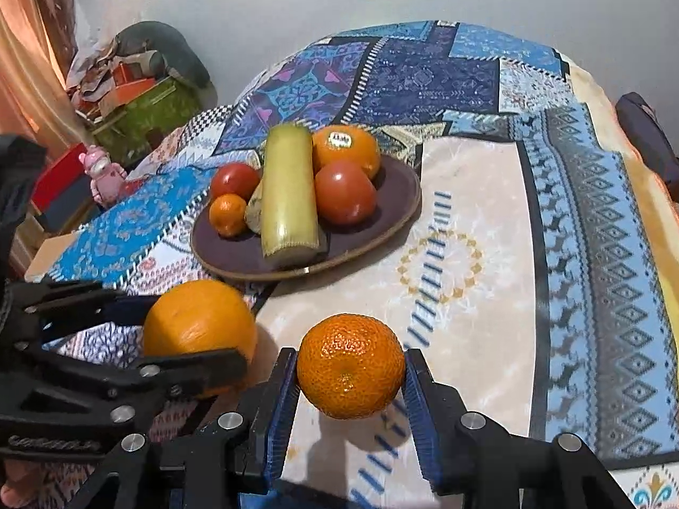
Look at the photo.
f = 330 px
Operator: If a push sent the pink toy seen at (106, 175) sliding toward the red tomato seen at (346, 194), which direction would it head from the camera's viewpoint, left or right?
Robot: right
Operator: Suppose the pink toy was accidentally set down in the long yellow-green fruit seen at (290, 223)'s spot. To return it, should it go left or right in this view?
Robot: left
Operator: To push the dark round plate seen at (234, 259) off the farther of the photo's left and right edges, which side of it do I poke, left or right?
Robot: left
Operator: Suppose you list the objects from nearest to farthest relative to the camera. Is the pink toy listed earlier than the red tomato seen at (346, 194)?
Robot: no
Operator: The dark round plate seen at (234, 259) would fall on which page of a book spread, left or right, if the image is printed as-is?
Robot: left
Operator: If this scene were split into depth-ordered layers for compositing, would the layer for the long yellow-green fruit seen at (290, 223) sit above the layer for the pink toy?
Robot: yes
